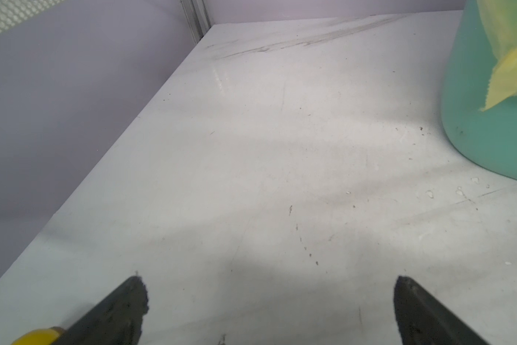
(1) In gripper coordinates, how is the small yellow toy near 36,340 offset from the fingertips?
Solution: 11.8 cm to the left / 4.9 cm down / 1.2 cm forward
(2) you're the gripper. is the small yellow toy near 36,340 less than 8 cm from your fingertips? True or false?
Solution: false
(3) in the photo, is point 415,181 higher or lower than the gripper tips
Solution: higher
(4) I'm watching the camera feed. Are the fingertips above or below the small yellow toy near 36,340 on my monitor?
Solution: above
